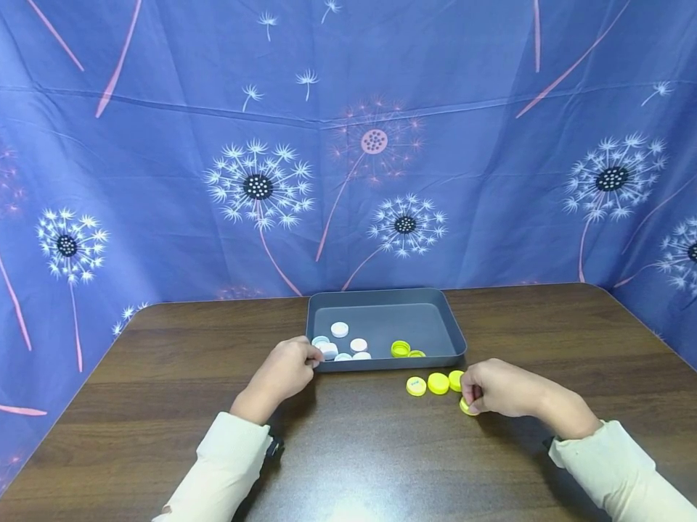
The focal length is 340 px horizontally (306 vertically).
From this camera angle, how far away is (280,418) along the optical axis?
501 millimetres

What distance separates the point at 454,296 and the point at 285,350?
0.409 meters

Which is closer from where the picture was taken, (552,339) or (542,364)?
(542,364)

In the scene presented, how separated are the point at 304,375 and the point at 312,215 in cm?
30.6

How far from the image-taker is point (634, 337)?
626mm

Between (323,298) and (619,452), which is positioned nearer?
(619,452)

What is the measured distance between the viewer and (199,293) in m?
0.727

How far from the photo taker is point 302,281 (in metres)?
0.710

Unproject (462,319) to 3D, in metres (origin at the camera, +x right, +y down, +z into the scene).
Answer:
(0.222, 0.127, 0.662)

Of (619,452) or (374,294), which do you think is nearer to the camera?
(619,452)

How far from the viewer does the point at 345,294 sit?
74.5 cm

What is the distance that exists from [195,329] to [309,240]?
30.2 cm

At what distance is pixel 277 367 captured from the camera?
0.452 meters

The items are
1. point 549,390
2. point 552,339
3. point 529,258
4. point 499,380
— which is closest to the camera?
point 549,390

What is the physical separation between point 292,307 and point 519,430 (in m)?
0.462

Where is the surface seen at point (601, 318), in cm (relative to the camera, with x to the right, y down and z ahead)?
(49.6, 12.4, 66.8)

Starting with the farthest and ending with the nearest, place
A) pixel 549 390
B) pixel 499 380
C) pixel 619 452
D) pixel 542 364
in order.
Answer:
pixel 542 364 → pixel 499 380 → pixel 549 390 → pixel 619 452

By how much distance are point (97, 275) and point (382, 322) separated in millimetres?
541

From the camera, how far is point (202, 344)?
2.067ft

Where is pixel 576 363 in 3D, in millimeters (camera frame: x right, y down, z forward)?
(380, 190, 567)

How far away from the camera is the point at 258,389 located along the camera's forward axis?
0.427 m

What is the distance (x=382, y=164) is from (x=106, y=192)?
0.470 m

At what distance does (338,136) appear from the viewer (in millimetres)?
529
